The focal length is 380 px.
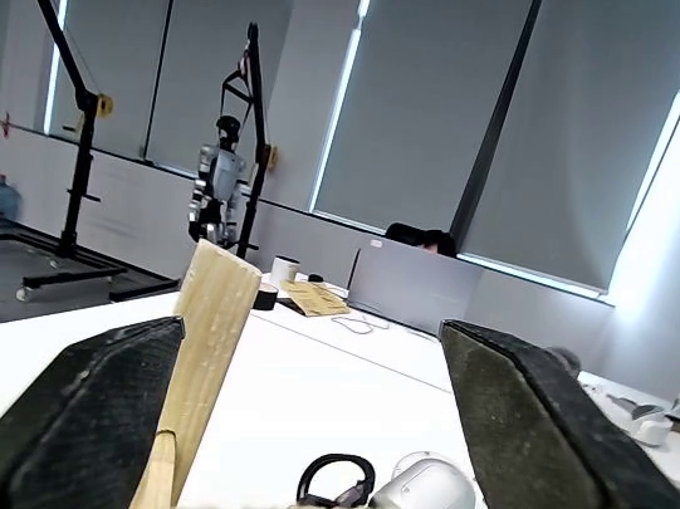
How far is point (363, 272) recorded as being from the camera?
44.41 inches

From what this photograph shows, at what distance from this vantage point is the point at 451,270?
1.07 meters

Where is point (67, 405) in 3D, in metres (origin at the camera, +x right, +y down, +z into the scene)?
(-0.041, 0.022, 0.053)

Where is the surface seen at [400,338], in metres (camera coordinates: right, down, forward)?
(0.155, 0.218, 0.967)

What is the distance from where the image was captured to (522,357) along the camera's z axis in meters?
0.07

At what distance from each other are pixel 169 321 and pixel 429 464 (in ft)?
0.75

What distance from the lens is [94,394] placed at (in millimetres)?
58

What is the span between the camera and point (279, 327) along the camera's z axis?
78.3cm

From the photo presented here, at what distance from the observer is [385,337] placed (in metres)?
0.94

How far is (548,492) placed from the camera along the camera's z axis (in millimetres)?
55

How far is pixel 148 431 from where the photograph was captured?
0.07 meters

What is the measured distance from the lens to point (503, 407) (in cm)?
6.7

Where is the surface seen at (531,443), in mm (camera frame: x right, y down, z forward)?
(31, 30, 60)

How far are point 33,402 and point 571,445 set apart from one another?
0.259 ft

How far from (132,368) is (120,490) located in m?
0.02
